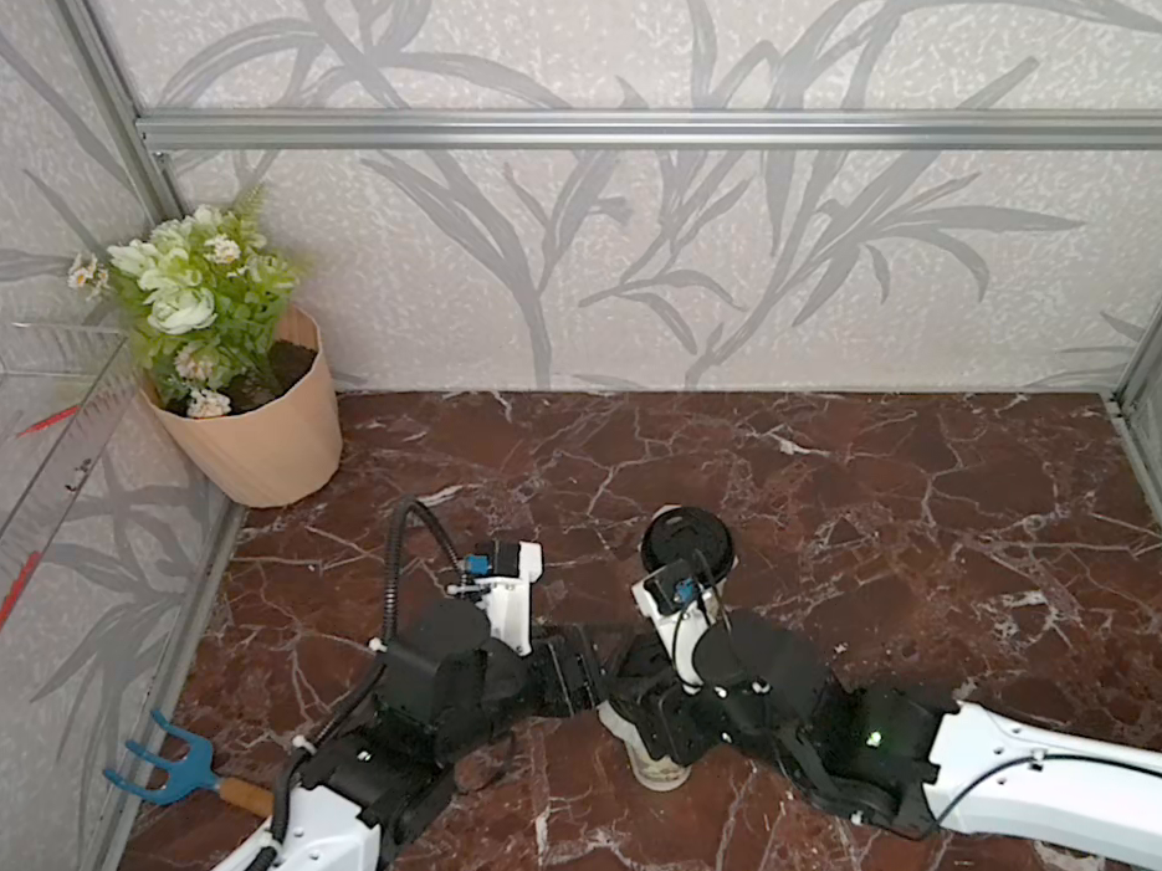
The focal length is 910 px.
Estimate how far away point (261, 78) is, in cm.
93.7
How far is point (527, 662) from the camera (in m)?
0.712
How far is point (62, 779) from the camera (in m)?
0.876
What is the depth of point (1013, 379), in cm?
126.9
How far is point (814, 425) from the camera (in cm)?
120.5
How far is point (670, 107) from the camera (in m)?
0.966
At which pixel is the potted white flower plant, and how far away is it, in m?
(241, 372), 1.057 m
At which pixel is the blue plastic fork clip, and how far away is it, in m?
(192, 774), 0.902 m
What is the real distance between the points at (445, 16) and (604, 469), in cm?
53.1
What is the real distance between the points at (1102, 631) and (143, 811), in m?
1.008
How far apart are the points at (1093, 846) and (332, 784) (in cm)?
45.2
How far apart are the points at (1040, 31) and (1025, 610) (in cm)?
60.6
